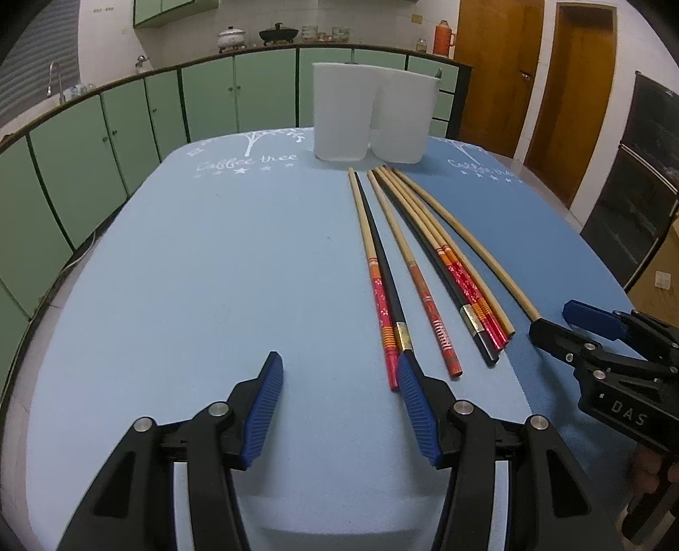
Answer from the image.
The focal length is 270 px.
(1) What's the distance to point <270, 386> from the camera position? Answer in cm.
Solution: It's roughly 10.0 centimeters from the lens.
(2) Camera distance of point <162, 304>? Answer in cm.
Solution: Close to 14.8 centimeters.
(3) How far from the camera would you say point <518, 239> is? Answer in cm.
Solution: Its depth is about 22.3 centimeters.
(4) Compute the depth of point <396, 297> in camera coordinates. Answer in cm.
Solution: It's roughly 15.9 centimeters from the lens.
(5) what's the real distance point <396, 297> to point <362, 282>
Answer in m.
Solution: Roughly 0.024 meters.
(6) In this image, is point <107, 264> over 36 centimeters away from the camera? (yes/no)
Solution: no
